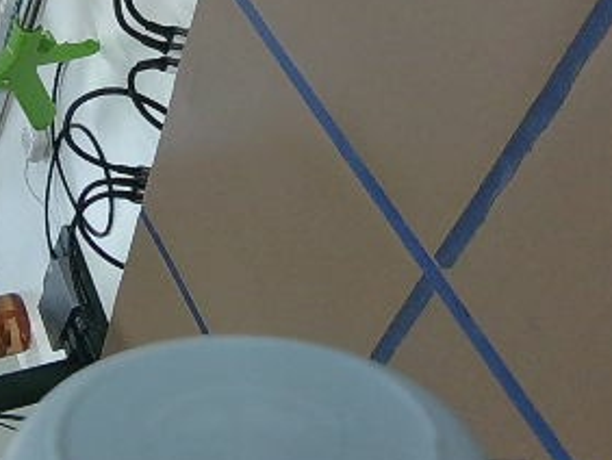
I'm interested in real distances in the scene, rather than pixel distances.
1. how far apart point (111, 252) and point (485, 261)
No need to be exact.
24in
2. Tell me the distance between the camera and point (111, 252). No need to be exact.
39in
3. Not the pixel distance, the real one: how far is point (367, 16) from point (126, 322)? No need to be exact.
18in
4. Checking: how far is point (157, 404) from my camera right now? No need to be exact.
5in
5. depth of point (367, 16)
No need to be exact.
19in
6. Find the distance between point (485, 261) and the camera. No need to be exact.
18in
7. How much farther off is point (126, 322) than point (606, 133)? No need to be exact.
18in
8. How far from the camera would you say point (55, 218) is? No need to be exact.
47in
